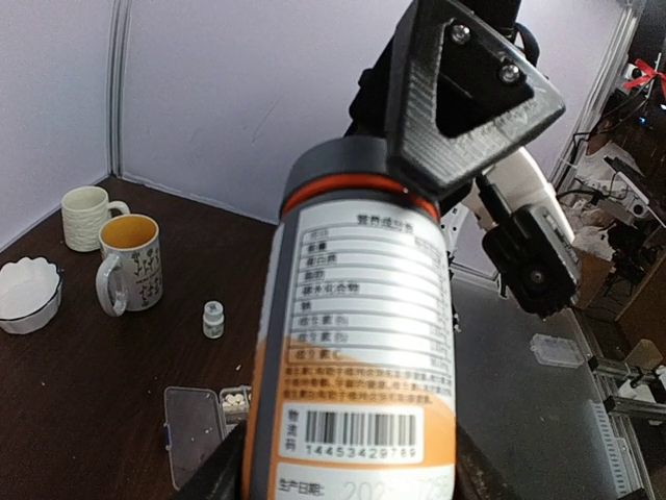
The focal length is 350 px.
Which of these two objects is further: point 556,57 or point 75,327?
point 556,57

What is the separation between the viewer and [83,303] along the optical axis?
0.433 metres

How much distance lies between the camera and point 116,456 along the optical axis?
291 millimetres

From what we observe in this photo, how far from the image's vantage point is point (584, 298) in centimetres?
77.9

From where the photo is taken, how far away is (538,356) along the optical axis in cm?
60.4

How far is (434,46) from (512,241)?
10.8 cm

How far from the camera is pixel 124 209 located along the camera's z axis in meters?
0.536

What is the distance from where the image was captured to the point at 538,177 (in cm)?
15.2

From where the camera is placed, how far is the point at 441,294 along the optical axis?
0.083m

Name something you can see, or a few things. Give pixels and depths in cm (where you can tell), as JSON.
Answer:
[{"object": "white bowl", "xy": [26, 295]}, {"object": "label", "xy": [354, 344], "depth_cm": 6.8}]

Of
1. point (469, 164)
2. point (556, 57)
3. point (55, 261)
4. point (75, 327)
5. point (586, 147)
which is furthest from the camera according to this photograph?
point (586, 147)

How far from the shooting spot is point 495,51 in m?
0.093

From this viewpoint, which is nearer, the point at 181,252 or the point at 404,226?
the point at 404,226

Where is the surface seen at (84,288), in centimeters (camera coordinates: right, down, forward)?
(-41.1, 4.3, 45.6)

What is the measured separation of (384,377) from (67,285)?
0.591m

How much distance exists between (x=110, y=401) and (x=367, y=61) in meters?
0.687

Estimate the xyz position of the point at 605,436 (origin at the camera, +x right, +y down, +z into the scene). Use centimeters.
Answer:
(48.7, 32.6, 46.8)

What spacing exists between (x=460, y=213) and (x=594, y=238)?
498 millimetres
